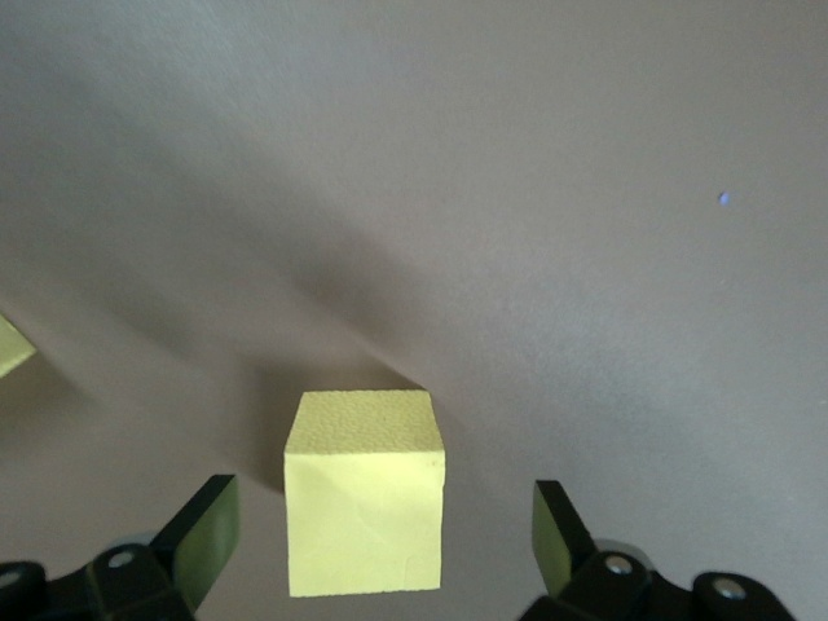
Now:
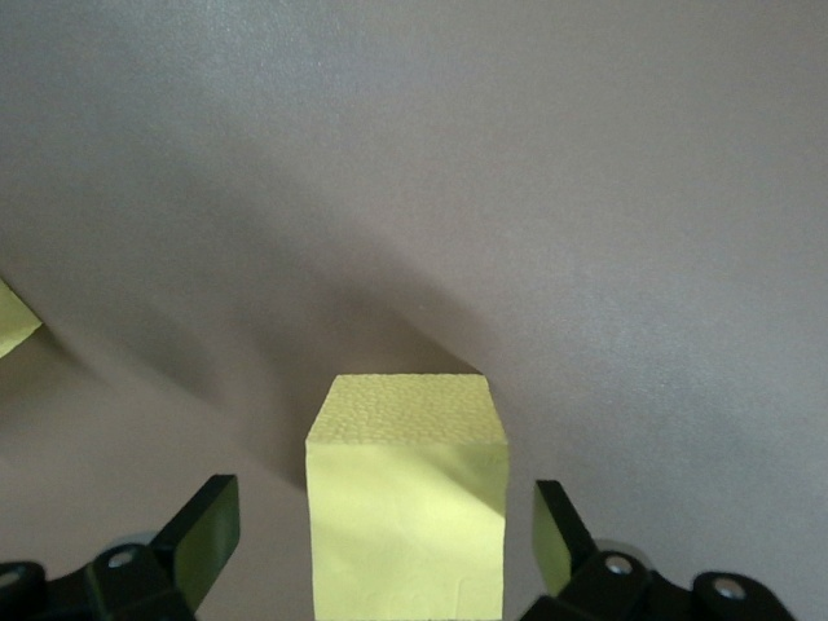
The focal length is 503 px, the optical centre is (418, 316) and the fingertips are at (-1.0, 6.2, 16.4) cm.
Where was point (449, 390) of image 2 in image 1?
[399, 405]
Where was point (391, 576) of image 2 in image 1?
[352, 557]
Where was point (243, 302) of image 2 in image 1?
[223, 319]
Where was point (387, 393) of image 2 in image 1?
[348, 409]
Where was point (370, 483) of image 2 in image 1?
[336, 484]
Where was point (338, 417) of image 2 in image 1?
[308, 431]
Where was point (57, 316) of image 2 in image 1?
[50, 343]
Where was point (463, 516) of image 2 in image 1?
[410, 508]
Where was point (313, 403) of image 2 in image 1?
[283, 415]
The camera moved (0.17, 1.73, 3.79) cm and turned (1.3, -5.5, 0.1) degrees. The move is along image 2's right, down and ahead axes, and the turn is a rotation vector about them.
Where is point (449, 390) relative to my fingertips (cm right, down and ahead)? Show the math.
Match in image 1: (399, 405)
Lens distortion: small
Corrected for the turn = (399, 405) rotated by (-1.3, 5.5, -0.1) degrees = (448, 417)
Parallax in y = 417 - 390 = 27 px
Pixels from centre = 417 - 316 = 101 px
Depth = (focal length · move down - pixels from centre · move ahead) / parallax = (503 · 1.73 - 101 · 3.79) / 27 = (870.19 - 382.79) / 27 = 487.4 / 27 = 18.1 cm
Right of the camera = (x - centre x) · depth / focal length = (449 - 418) · 18.1 / 503 = 1.1 cm
Down from the camera = (y - centre y) · depth / focal length = (390 - 316) · 18.1 / 503 = 2.7 cm
From the fingertips = (right, down, depth) - fingertips = (1.1, 2.7, 18.1) - (-1.0, 6.2, 16.4) = (2.1, -3.5, 1.7) cm
Between the fingers? no
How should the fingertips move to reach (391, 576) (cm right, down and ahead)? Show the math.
Match in image 1: (352, 557)
Lens distortion: small
Corrected for the turn = (352, 557) rotated by (-1.3, 5.5, -0.1) degrees = (401, 569)
Parallax in x = 401 - 391 = 10 px
Pixels from centre = 401 - 418 = -17 px
Depth = (focal length · move right - pixels from centre · move ahead) / parallax = (503 · 0.17 - (-17) · 3.79) / 10 = (85.51 - (-64.43)) / 10 = 149.94 / 10 = 15.0 cm
Right of the camera = (x - centre x) · depth / focal length = (391 - 418) · 15.0 / 503 = -0.8 cm
Down from the camera = (y - centre y) · depth / focal length = (576 - 316) · 15.0 / 503 = 7.8 cm
From the fingertips = (right, down, depth) - fingertips = (-0.8, 7.8, 15.0) - (-1.0, 6.2, 16.4) = (0.2, 1.6, -1.4) cm
Between the fingers? maybe
